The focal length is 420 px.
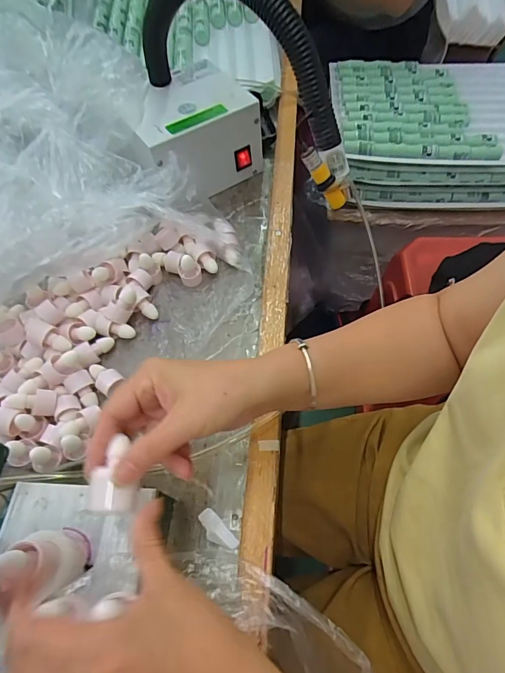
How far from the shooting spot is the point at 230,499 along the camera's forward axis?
0.395 meters

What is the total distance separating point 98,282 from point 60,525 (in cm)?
26.8

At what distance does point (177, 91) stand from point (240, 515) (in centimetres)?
52.2

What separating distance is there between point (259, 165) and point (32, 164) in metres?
0.295

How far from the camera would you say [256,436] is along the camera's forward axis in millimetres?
399

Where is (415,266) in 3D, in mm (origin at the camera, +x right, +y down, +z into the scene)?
(313, -131, 778)

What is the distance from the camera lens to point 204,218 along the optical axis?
547mm

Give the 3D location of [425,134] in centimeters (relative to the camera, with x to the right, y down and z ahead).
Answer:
(32.4, -37.3, 77.2)

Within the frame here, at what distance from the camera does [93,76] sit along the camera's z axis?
0.510m

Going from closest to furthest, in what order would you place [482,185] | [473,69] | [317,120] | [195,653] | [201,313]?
1. [195,653]
2. [317,120]
3. [201,313]
4. [482,185]
5. [473,69]

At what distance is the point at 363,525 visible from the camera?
0.467 m

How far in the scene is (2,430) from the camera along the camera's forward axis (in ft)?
1.370

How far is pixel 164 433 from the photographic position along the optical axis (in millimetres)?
280

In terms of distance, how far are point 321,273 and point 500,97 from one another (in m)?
0.511

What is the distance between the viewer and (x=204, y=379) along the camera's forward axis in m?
0.292

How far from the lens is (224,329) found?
49.4 centimetres

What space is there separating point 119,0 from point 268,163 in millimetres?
489

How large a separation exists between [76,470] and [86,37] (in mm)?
480

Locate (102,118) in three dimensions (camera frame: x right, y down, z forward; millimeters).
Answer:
(-170, -248, 518)

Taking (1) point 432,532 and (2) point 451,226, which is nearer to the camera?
(1) point 432,532

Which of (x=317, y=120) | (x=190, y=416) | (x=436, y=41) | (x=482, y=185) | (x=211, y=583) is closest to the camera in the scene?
(x=190, y=416)

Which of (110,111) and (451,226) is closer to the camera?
(110,111)

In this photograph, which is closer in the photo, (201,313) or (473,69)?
(201,313)
